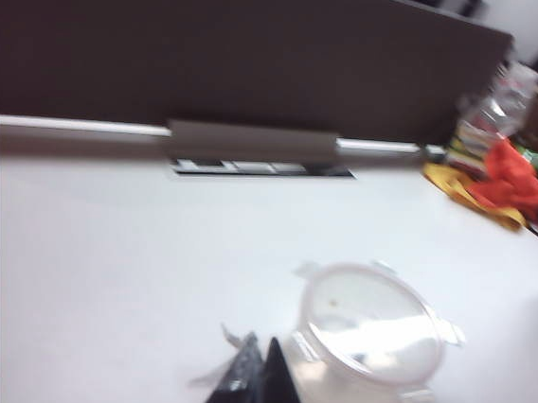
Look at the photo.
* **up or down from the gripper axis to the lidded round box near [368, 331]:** Down
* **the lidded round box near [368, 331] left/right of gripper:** Right
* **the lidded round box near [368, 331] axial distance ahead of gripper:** 25.7 centimeters
